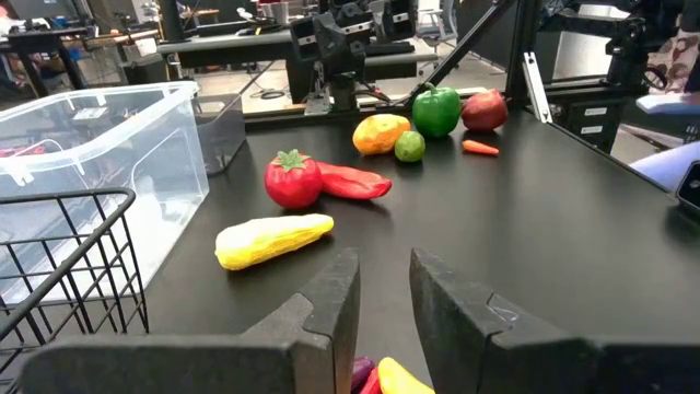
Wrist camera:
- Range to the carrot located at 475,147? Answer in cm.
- The z-distance from the camera to the carrot located at 475,147 is 55.1 cm.
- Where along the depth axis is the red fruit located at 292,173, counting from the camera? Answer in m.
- Measured from the camera, the red fruit located at 292,173 is 0.412 m away.
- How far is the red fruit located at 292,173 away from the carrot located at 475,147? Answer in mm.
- A straight line from the red fruit located at 292,173 to the carrot located at 475,147 would be 299 mm long.
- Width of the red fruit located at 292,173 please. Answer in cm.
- The estimated width of the red fruit located at 292,173 is 6.9 cm.
